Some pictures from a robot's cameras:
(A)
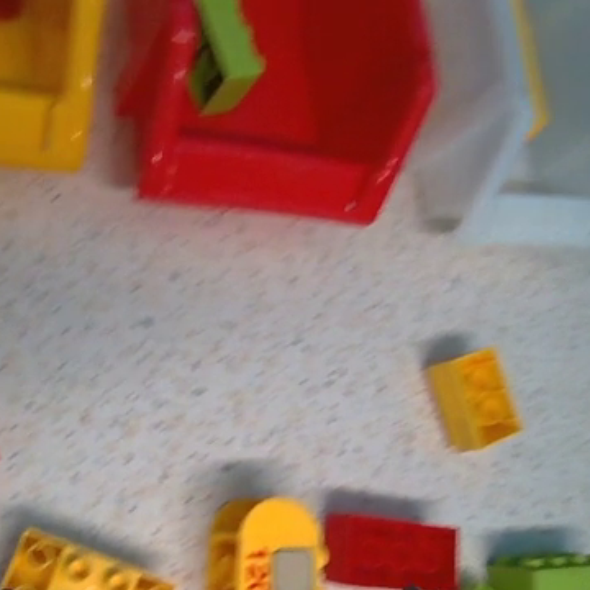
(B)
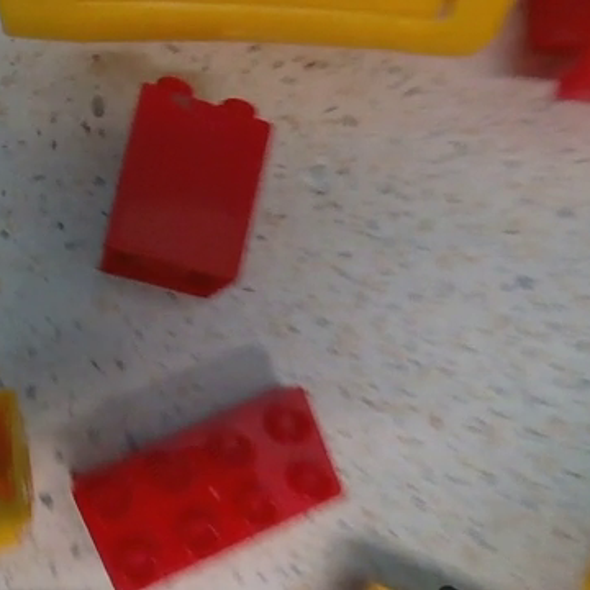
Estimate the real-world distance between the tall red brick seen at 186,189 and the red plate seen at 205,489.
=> 7.1 cm
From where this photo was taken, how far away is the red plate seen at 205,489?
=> 15.7 cm
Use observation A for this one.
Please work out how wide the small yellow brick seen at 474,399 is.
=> 3.9 cm
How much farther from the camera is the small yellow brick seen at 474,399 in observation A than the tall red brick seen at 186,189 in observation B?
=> 18.4 cm
